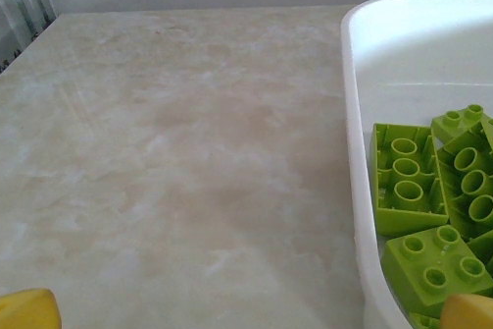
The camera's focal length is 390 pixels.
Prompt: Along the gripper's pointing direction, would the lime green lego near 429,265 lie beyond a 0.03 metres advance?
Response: Yep

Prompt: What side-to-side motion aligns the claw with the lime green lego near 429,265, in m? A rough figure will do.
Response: About 0.08 metres to the right, I think.

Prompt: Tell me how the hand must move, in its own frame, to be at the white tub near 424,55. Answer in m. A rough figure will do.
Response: Move the gripper 0.11 metres to the right, 0.03 metres up and 0.19 metres forward.

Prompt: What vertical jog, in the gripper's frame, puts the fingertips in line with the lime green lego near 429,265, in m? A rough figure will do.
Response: The gripper should go 0.03 metres down.

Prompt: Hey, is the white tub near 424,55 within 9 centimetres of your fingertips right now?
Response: Nope

